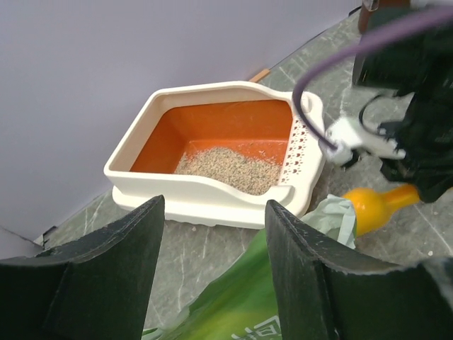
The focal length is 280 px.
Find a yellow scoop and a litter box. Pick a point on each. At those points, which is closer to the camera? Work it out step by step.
Yellow scoop: pixel (375, 208), depth ≈ 33.9 cm
Litter box: pixel (245, 117), depth ≈ 60.1 cm
Comparison: 33.9 < 60.1
Closer: yellow scoop
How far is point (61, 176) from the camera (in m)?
0.675
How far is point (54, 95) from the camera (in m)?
0.572
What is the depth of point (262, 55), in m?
0.783
